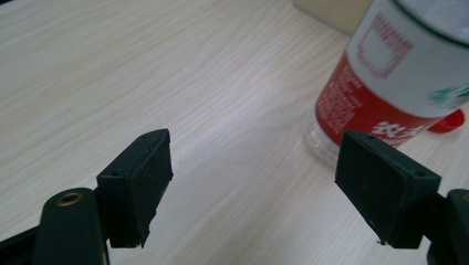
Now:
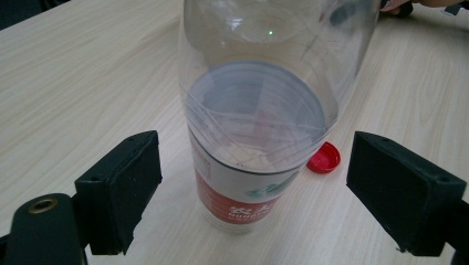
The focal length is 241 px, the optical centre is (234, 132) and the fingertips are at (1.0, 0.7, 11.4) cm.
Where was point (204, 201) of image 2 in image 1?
[328, 125]
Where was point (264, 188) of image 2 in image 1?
[464, 86]
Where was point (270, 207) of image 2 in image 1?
[417, 133]
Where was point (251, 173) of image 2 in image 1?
out of view
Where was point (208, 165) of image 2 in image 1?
[406, 49]
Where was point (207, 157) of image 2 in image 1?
[415, 34]
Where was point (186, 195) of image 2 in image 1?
[289, 128]
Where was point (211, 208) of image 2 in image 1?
[339, 130]
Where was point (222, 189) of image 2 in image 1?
[397, 90]
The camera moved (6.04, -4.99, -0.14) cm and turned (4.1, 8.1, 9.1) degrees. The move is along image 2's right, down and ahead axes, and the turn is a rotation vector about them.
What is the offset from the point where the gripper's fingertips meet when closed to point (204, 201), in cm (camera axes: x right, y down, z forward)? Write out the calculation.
In image 1: (328, 125)
Lens distortion: small
With the camera's turn undone = (328, 125) rotated by (-4.1, -8.1, -9.1) degrees = (290, 131)
Parallax in x = 290 − 204 = 86 px
Pixels from centre = 290 − 234 = 56 px
Depth = (focal length × move right − pixels from centre × move ahead) / parallax = (241 × 6.04 − 56 × (-0.14)) / 86 = (1455.64 − (-7.84)) / 86 = 1463.48 / 86 = 17.0 cm
Right of the camera = (x − centre x) × depth / focal length = (204 − 234) × 17.0 / 241 = -2.1 cm
Down from the camera = (y − centre y) × depth / focal length = (201 − 132) × 17.0 / 241 = 4.9 cm
Offset = (right, down, depth) − fingertips = (-2.1, 4.9, 17.0) − (1.0, 0.7, 11.4) = (-3.1, 4.2, 5.6) cm
Between the fingers? no
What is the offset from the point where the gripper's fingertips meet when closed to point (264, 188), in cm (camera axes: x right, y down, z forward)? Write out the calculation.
In image 1: (464, 86)
Lens distortion: small
With the camera's turn undone = (464, 86) rotated by (-4.1, -8.1, -9.1) degrees = (396, 79)
Parallax in x = 396 − 264 = 132 px
Pixels from centre = 396 − 234 = 162 px
Depth = (focal length × move right − pixels from centre × move ahead) / parallax = (241 × 6.04 − 162 × (-0.14)) / 132 = (1455.64 − (-22.68)) / 132 = 1478.32 / 132 = 11.2 cm
Right of the camera = (x − centre x) × depth / focal length = (264 − 234) × 11.2 / 241 = 1.4 cm
Down from the camera = (y − centre y) × depth / focal length = (188 − 132) × 11.2 / 241 = 2.6 cm
Offset = (right, down, depth) − fingertips = (1.4, 2.6, 11.2) − (1.0, 0.7, 11.4) = (0.4, 1.9, -0.2) cm
Between the fingers? maybe
